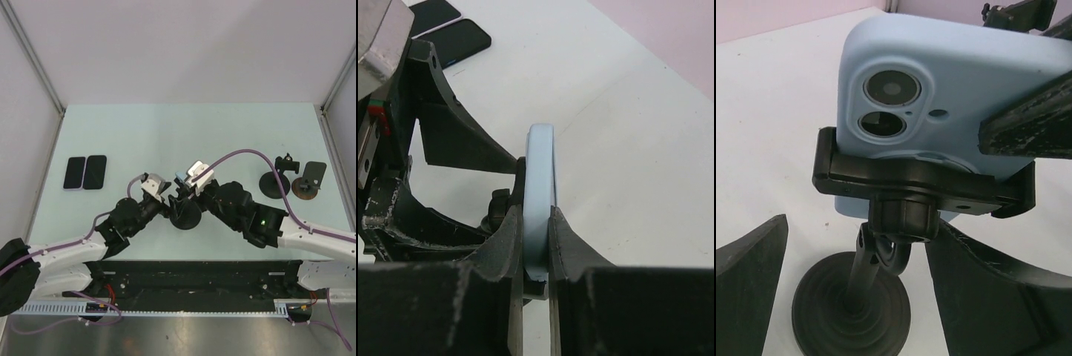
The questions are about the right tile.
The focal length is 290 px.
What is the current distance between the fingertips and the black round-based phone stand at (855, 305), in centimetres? I'd put it at 14.4 centimetres.
